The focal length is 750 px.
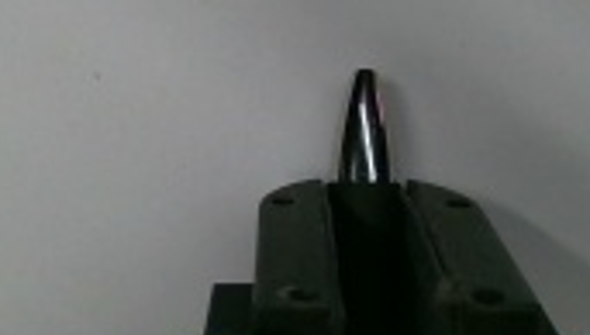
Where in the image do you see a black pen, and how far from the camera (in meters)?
[360, 126], 0.109 meters

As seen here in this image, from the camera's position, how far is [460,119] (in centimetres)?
11.3

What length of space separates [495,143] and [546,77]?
0.013 m

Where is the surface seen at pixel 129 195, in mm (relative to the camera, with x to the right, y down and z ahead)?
(-25, 4, 113)

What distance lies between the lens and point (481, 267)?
0.076 metres

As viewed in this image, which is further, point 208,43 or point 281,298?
point 208,43

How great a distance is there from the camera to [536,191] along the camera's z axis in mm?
111

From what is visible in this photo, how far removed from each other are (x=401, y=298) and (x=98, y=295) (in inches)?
1.93

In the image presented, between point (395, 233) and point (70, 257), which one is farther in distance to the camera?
point (70, 257)

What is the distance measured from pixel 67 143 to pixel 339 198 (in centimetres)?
4.7

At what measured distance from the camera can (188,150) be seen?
11.4 centimetres

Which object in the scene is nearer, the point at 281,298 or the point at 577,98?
the point at 281,298

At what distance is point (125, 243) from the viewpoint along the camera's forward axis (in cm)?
11.3

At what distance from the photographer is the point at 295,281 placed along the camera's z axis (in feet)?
0.244

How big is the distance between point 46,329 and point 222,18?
2.13 inches

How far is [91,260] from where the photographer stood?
4.43 inches

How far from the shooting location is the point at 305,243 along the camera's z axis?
8.1 cm

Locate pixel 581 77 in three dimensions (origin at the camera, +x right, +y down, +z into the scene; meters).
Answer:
(0.043, -0.013, 0.113)
